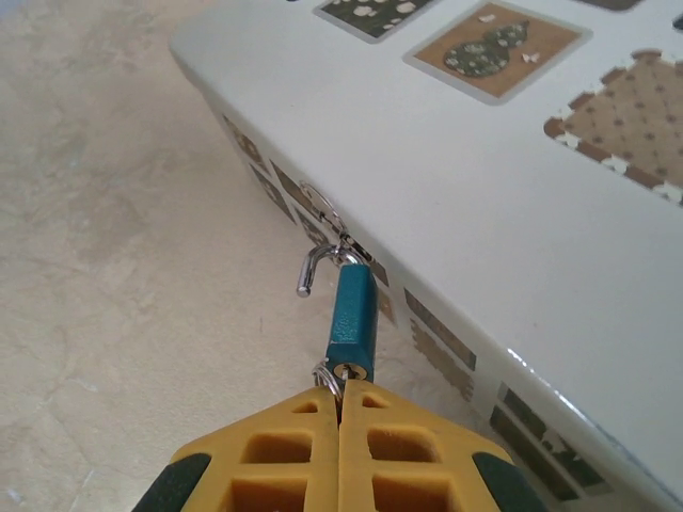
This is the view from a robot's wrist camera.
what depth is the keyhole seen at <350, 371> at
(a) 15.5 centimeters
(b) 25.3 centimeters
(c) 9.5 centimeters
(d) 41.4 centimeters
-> (c) 9.5 centimeters
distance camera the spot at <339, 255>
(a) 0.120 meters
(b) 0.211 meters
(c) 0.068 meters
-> (a) 0.120 meters
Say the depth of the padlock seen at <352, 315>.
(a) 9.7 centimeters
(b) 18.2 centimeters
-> (a) 9.7 centimeters
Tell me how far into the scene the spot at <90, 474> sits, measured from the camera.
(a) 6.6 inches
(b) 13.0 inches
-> (a) 6.6 inches
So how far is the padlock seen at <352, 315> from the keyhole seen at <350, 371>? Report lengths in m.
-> 0.013 meters
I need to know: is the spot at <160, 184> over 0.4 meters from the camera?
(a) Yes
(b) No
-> (b) No
